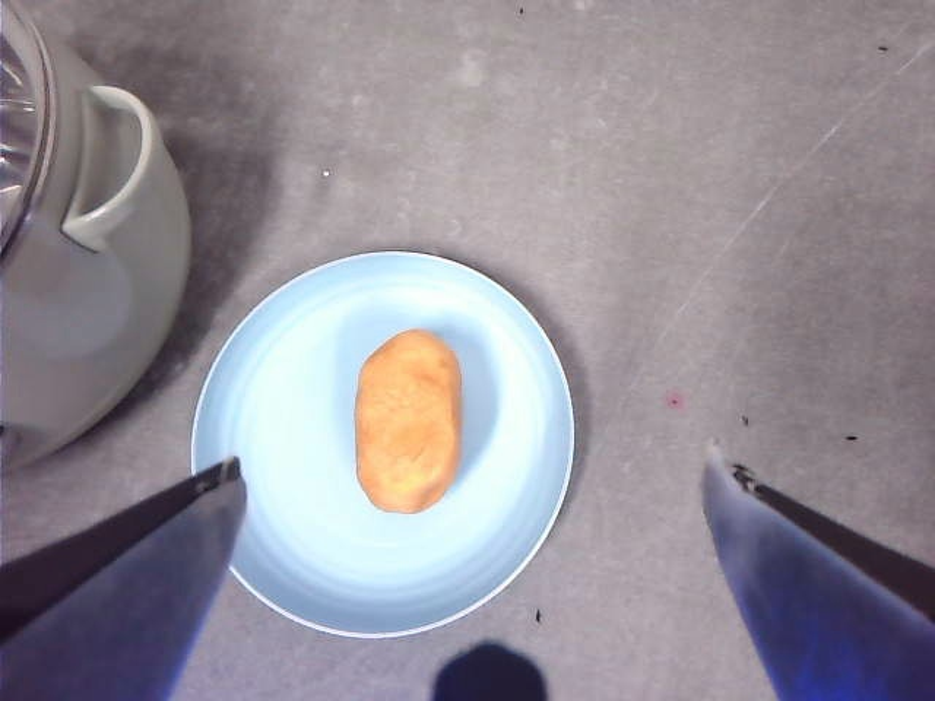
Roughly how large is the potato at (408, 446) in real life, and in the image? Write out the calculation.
Real size ~ 8.9 cm
Edges: (408, 330), (408, 513)
Size in the image = 513 - 330 = 183 px
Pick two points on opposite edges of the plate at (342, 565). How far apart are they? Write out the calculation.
Real size ~ 19.9 cm
Edges: (318, 269), (456, 618)
Size in the image = sqrt((456 - 318)**2 + (618 - 269)**2) = 375 px
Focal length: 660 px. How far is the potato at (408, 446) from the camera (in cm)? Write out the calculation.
Depth = focal length * real size / size in the image = 660 * 8.9 / 183 = 32.1 cm
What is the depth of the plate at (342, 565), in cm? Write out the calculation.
Depth = focal length * real size / size in the image = 660 * 19.9 / 375 = 35.0 cm
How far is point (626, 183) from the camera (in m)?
0.399
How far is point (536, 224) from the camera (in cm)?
39.7
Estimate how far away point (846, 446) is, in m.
0.349
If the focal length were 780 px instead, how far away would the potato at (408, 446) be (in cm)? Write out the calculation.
Depth = focal length * real size / size in the image = 780 * 8.9 / 183 = 37.9 cm
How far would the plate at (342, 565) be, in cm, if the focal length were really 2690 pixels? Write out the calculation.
Depth = focal length * real size / size in the image = 2690 * 19.9 / 375 = 142.7 cm
